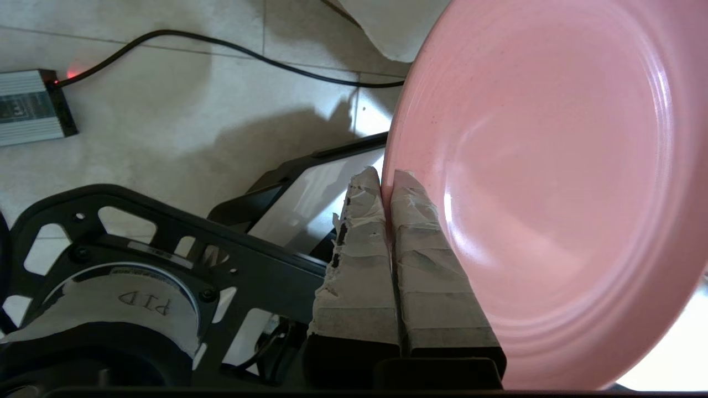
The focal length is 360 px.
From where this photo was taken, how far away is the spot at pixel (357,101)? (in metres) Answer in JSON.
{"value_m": 0.707}

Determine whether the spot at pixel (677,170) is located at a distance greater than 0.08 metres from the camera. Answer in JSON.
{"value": true}

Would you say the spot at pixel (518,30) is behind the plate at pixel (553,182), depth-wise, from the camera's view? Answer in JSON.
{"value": false}

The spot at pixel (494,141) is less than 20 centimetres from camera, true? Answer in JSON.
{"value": true}

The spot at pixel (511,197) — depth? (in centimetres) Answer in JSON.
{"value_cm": 17.2}

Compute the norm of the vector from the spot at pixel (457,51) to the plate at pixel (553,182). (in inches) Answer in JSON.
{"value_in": 3.4}

